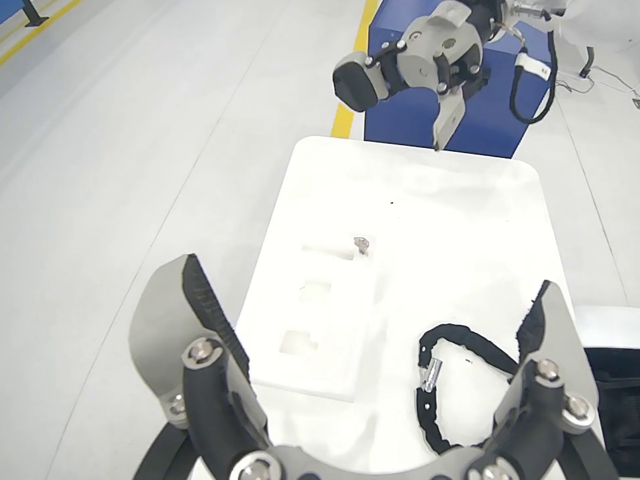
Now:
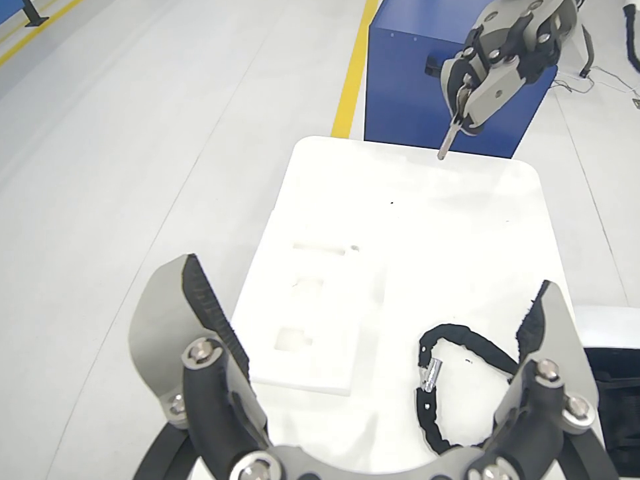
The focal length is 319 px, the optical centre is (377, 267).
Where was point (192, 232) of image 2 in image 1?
[193, 232]
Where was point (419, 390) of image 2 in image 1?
[419, 390]
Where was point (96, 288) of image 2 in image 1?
[96, 288]
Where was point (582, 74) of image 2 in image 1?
[582, 74]
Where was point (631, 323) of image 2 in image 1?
[631, 323]
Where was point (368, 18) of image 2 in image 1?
[368, 18]
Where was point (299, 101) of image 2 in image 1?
[299, 101]
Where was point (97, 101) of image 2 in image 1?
[97, 101]
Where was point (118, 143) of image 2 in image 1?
[118, 143]
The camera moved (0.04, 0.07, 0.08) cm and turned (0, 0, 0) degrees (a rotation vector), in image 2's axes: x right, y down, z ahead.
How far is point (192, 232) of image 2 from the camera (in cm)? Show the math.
In image 1: (193, 232)
Lens distortion: small
Corrected for the turn = (193, 232) rotated by (0, 0, 0) degrees = (193, 232)
Shift in x = 193 - 192 = 1 px, too small to triangulate
Depth ≈ 133.6 cm
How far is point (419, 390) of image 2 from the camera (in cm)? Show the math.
In image 1: (419, 390)
Lens distortion: small
Corrected for the turn = (419, 390) rotated by (0, 0, 0) degrees = (419, 390)
Shift in x = 419 - 419 = 0 px, too small to triangulate
Depth ≈ 47.6 cm
